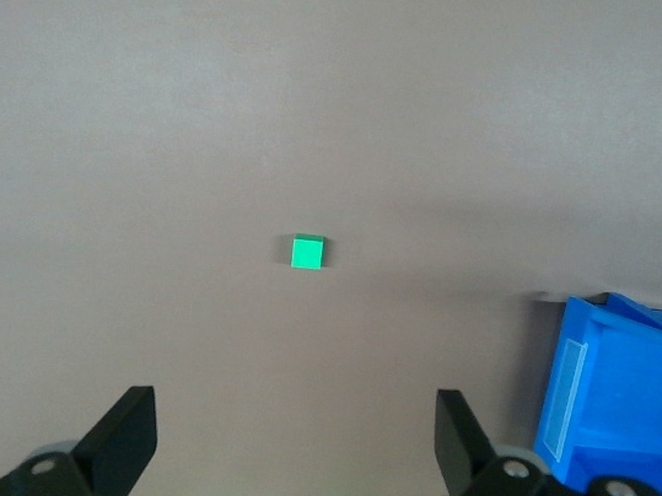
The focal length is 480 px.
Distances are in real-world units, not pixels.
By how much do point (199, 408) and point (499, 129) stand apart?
52.4 centimetres

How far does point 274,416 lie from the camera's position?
643mm

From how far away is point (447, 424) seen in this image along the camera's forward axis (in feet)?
0.446

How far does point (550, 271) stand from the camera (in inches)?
23.51

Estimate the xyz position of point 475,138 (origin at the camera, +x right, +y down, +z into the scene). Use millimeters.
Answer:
(172, -131, 564)

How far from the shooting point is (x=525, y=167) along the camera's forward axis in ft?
1.871

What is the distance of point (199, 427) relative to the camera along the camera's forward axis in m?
0.647

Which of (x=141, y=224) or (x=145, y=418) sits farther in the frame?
(x=141, y=224)

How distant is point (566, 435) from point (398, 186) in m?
0.355

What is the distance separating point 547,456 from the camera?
594mm

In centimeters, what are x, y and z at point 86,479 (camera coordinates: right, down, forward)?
(-5.7, 5.4, 11.1)

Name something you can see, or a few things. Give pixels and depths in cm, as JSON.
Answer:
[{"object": "empty blue bin", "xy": [641, 395], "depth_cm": 62.4}, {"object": "green cube", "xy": [307, 252], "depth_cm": 56.3}]

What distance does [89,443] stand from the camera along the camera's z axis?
0.117 metres

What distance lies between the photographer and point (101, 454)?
0.380 feet

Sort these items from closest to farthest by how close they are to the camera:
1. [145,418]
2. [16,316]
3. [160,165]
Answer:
[145,418] < [160,165] < [16,316]

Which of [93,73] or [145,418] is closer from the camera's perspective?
[145,418]

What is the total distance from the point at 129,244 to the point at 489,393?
0.504 m

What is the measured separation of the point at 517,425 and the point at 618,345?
166mm
